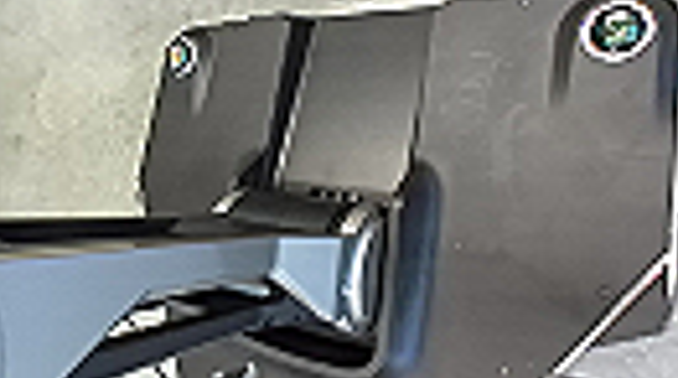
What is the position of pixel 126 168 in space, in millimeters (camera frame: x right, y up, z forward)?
(-508, 50, 1117)

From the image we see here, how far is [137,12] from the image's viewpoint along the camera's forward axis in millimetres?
1112

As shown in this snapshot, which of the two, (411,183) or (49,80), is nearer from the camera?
(411,183)

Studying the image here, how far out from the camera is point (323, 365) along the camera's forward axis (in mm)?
452

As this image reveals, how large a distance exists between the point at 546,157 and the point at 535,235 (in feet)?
0.233

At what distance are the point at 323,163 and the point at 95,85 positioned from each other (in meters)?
0.887

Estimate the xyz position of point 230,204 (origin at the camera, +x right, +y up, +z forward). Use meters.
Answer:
(-0.112, -0.016, 0.482)

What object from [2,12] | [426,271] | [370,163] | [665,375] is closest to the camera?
[426,271]

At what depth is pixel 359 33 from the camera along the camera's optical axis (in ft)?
1.965

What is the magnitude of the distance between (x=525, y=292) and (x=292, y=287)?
0.206 m

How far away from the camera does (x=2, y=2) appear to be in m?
1.401

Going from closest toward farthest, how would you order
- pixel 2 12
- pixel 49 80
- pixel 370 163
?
pixel 370 163
pixel 49 80
pixel 2 12

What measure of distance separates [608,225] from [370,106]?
11.12 inches

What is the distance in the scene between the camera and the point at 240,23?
63.9 cm

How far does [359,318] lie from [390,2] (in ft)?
1.930

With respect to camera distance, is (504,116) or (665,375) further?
(665,375)

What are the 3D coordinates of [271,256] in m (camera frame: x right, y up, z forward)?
(-0.048, -0.048, 0.335)

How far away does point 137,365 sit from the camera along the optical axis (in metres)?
0.267

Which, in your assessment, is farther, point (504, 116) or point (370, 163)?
point (370, 163)

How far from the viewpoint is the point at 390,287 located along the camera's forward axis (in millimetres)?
437

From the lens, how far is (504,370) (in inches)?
16.11

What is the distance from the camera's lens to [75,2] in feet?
4.033

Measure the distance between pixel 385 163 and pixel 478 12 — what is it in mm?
184
